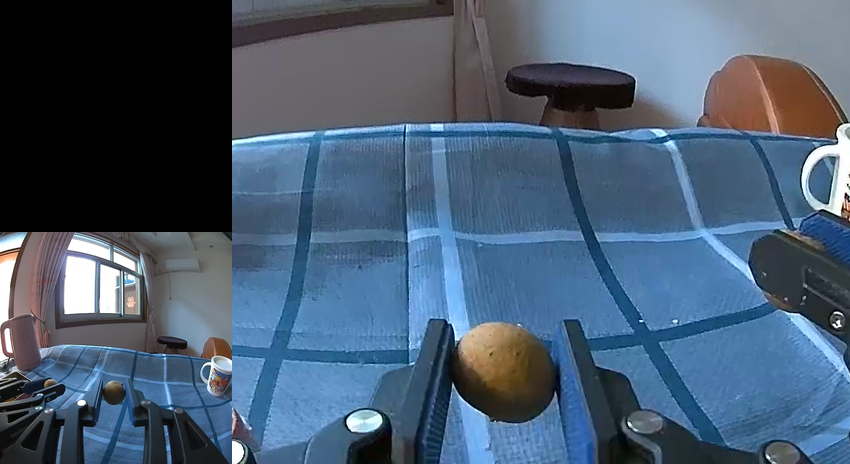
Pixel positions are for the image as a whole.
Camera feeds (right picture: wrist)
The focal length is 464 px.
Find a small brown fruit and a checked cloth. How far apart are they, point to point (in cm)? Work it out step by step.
Small brown fruit: at (506, 382), depth: about 9.9 cm
Checked cloth: at (374, 237), depth: about 31.1 cm
Gap in the image plane: about 8.9 cm
Depth gap = 31.1 - 9.9 = 21.2 cm
Straight-line distance = sqrt(gap in the image plane^2 + depth gap^2) = sqrt(8.9^2 + 21.2^2) = 23.0 cm
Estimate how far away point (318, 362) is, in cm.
21.8
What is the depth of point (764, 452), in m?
0.063
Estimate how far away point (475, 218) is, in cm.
33.3
